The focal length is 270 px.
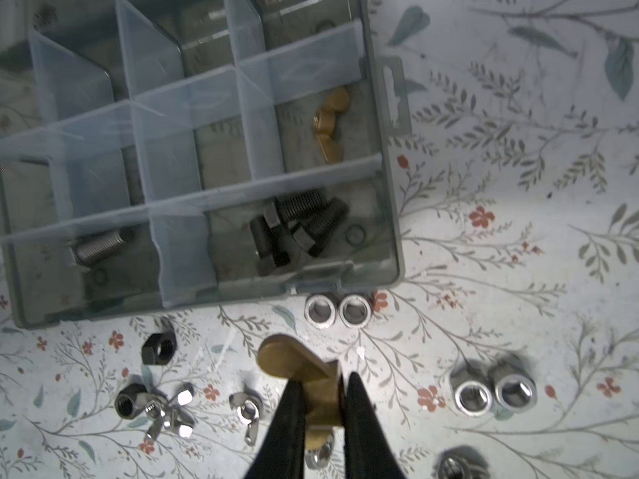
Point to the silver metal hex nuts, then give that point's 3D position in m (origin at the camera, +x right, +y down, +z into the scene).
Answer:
(473, 398), at (0.105, 0.101, 0.183)

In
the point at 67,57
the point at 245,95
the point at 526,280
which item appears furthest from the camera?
the point at 67,57

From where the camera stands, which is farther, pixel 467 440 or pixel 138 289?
pixel 138 289

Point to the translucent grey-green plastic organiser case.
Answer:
(397, 248)

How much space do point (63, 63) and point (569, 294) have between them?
0.387 meters

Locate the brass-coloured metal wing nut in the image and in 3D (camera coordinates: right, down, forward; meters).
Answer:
(285, 360), at (-0.010, 0.034, 0.082)

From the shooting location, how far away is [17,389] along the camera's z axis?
0.294 meters

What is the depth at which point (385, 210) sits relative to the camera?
192 millimetres

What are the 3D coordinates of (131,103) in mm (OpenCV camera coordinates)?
(-117, -80, 169)

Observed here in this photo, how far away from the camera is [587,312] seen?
0.556 feet

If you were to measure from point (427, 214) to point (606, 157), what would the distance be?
0.110 m

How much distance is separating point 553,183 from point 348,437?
7.53 inches

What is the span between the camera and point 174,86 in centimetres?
16.2

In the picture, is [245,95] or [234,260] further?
[234,260]

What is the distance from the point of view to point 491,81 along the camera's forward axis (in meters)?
0.173

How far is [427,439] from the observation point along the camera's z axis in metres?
0.198

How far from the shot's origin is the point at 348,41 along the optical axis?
0.146m

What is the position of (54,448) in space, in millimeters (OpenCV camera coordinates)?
(-270, 201, 286)

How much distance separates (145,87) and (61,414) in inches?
12.37

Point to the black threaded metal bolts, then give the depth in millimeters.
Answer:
(306, 240), 182 millimeters

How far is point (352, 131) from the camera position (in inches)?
7.69
